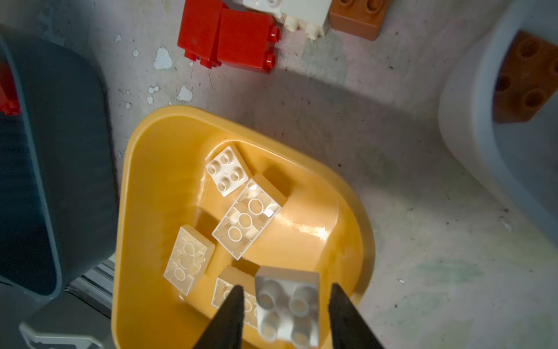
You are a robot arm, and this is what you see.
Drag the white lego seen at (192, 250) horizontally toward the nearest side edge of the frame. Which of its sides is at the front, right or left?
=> left
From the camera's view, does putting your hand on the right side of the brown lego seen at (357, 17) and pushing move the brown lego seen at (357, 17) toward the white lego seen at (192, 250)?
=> yes
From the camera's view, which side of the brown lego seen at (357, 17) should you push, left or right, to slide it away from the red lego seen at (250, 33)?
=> left
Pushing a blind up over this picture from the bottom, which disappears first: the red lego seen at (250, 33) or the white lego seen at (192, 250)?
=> the white lego
